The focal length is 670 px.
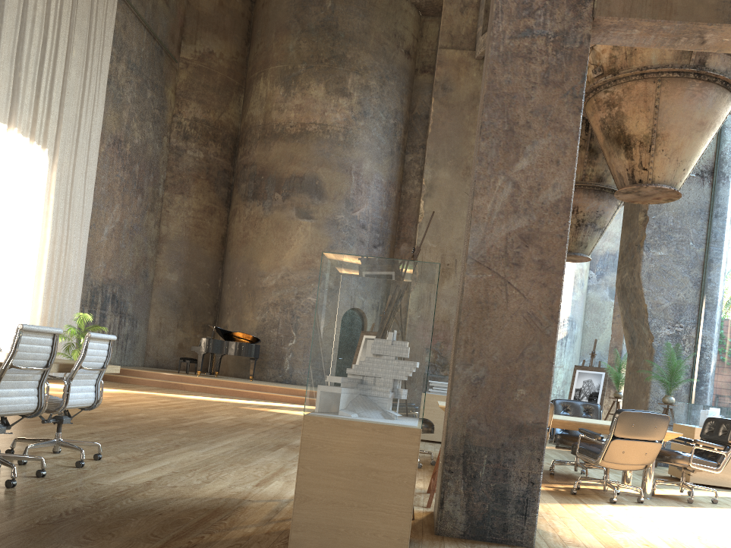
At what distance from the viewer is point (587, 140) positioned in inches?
497

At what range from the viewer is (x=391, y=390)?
103ft

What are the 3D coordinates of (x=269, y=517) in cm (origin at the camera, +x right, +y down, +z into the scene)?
(-59, 150, 399)

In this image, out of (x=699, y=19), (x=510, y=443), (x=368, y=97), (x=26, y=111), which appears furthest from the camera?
(x=368, y=97)

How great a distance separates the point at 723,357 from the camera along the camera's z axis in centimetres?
2820

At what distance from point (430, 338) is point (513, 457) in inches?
2155

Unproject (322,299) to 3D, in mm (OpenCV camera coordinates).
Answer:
(-2904, 1761, 45812)

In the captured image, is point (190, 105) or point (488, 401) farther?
point (190, 105)

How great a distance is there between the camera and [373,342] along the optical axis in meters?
31.8

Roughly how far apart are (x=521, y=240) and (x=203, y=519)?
257cm

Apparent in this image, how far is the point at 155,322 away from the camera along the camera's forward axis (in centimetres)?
1859

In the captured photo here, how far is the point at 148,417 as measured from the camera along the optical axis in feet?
28.8

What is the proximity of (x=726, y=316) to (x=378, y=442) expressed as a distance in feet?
98.8

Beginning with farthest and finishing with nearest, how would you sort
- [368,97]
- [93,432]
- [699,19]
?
[368,97]
[93,432]
[699,19]

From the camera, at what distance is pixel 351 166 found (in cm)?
1870

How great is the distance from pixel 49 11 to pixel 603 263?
1483 cm

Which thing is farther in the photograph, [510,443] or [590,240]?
[590,240]

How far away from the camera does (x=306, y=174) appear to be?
18.5 m

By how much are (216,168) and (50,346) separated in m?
16.1

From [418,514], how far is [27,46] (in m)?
11.6

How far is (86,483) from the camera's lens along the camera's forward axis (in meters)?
4.38

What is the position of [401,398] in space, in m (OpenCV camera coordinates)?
(1.77, 5.99, 31.83)

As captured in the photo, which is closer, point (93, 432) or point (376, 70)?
point (93, 432)
